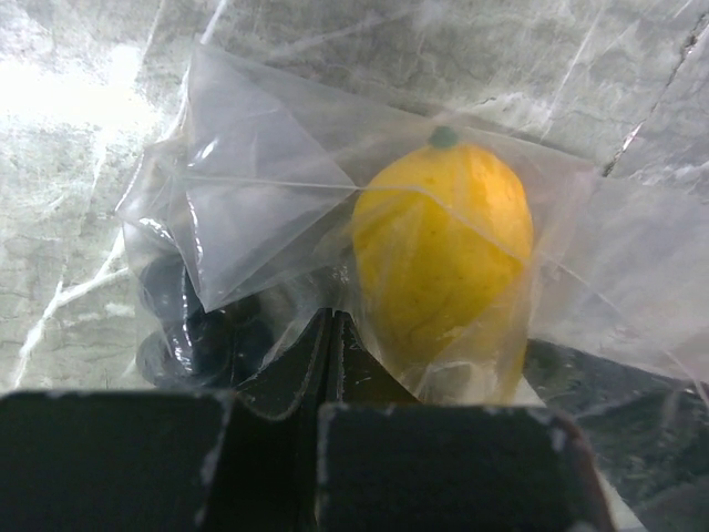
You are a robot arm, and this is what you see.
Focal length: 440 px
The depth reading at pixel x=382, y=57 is 10.8 cm.
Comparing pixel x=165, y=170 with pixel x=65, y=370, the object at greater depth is pixel x=65, y=370.
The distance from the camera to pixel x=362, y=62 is 10.8 cm.
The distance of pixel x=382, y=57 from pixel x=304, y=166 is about 3.5 cm.
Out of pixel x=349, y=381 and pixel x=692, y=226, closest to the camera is pixel x=349, y=381.
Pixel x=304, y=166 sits 12.0 cm from the camera.
